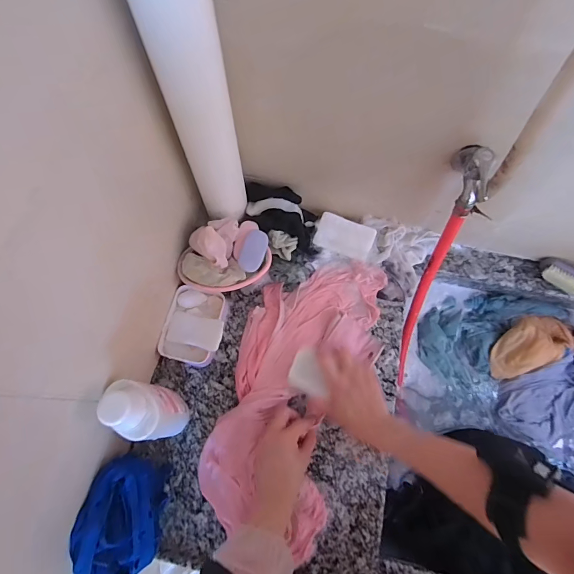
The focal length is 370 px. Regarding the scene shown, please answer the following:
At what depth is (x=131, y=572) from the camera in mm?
459

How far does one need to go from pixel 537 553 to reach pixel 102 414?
0.462 meters

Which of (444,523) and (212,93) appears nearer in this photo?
(212,93)

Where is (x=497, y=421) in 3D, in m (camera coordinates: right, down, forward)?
(0.399, 0.254, 0.717)

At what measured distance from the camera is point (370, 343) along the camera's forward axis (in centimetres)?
63.6

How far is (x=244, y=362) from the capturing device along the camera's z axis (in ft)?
2.026

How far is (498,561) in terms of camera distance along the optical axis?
59.7 centimetres

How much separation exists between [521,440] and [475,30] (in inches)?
27.04

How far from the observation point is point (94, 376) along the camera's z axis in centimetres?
43.6

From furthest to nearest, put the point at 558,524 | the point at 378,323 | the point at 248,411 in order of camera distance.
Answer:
the point at 378,323 > the point at 248,411 > the point at 558,524

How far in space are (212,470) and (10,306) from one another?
37.7 cm

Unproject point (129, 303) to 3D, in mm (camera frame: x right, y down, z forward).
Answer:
(-213, 21, 487)

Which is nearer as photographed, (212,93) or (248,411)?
(212,93)

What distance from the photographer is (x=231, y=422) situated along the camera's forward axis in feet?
1.869

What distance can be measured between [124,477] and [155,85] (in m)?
0.475

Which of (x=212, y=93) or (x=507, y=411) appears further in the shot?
(x=507, y=411)

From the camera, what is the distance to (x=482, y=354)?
753mm

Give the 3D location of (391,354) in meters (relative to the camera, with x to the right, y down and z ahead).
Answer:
(0.179, 0.113, 0.637)

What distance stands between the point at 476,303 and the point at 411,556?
1.577 ft

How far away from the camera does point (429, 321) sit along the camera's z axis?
2.530 ft

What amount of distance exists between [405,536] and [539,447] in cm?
31.1

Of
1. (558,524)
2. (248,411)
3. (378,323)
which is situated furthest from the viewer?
(378,323)

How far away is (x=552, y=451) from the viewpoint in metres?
0.697
